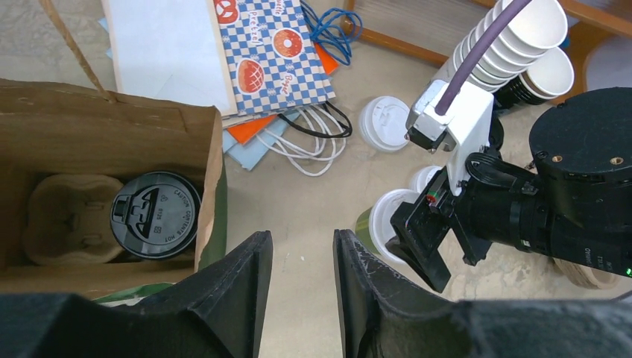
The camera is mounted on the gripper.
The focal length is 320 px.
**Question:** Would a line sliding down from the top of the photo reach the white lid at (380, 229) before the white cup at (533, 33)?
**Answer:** no

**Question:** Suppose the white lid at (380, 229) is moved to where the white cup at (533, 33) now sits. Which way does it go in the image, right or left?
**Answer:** right

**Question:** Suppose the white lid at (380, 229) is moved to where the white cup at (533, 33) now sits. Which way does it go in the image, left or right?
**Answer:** right

